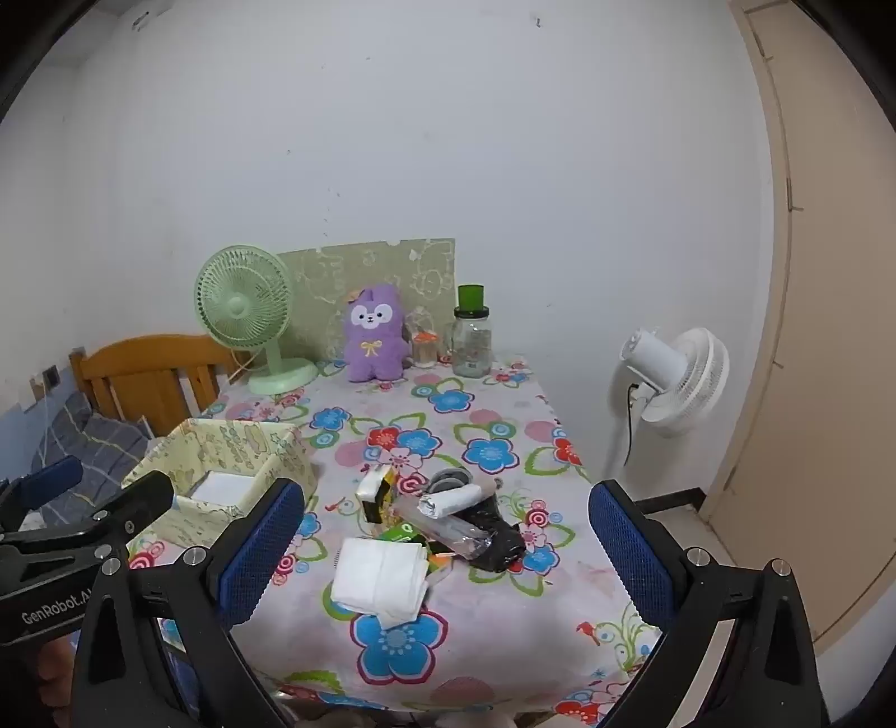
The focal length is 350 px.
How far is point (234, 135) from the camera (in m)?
0.57
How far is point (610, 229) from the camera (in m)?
0.73
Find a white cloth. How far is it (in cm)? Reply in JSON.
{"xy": [381, 577], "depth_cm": 25.9}
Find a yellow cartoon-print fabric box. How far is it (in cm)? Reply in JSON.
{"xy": [231, 441], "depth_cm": 39.2}
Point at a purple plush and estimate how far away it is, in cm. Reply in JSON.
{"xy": [374, 320], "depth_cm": 71.3}
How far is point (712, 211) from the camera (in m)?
0.68
